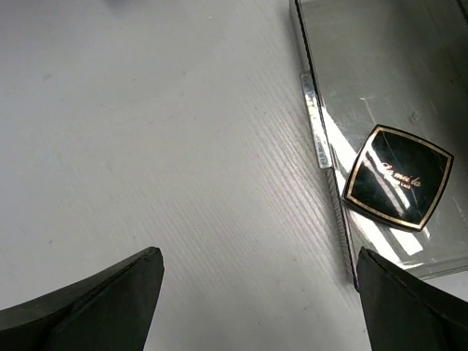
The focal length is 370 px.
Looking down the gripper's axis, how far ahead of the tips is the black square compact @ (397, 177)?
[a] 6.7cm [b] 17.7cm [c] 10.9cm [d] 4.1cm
[c] 10.9cm
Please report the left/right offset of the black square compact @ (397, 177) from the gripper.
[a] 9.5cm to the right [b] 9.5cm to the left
[a] 9.5cm to the right
